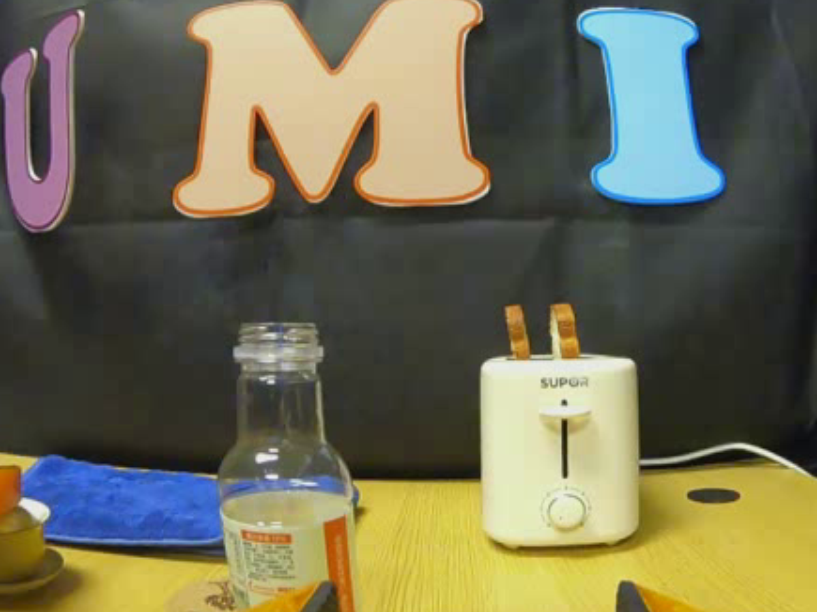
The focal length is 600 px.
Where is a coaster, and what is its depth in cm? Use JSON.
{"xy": [205, 597], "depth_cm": 33.3}
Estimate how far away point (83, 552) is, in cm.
38.3
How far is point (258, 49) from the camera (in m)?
0.632
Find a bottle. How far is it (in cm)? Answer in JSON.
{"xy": [280, 472], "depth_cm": 24.3}
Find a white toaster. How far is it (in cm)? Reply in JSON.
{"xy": [556, 400], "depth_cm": 45.4}
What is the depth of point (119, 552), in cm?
39.8
